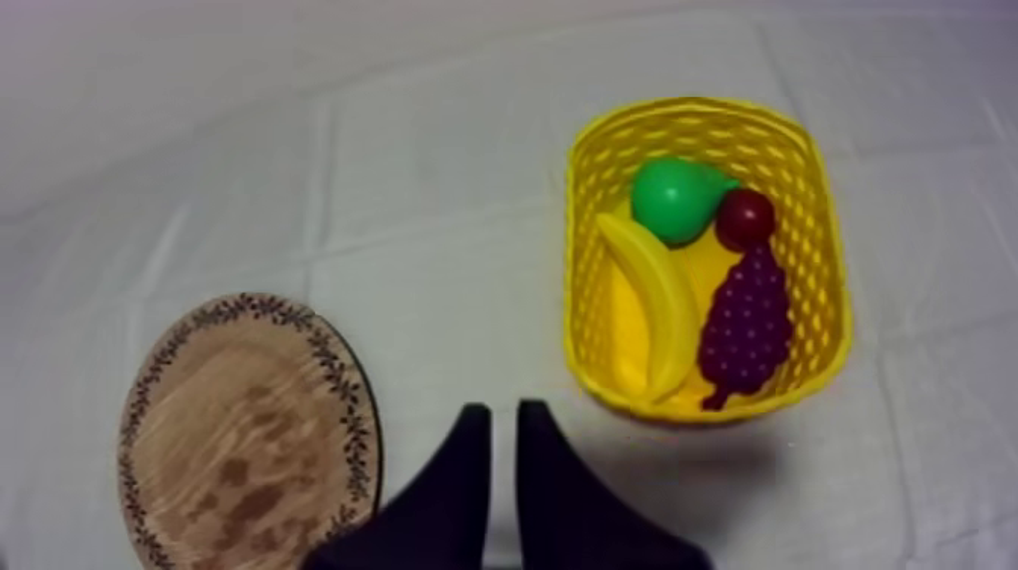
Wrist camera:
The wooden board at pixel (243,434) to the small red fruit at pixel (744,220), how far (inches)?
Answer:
18.0 inches
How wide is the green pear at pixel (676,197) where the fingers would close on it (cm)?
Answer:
6.8 centimetres
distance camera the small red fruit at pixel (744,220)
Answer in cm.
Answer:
42.4 centimetres
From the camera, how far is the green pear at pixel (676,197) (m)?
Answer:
0.421 metres
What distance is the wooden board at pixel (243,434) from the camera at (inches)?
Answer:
18.5 inches
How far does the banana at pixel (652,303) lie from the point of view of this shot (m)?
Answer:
0.435 metres
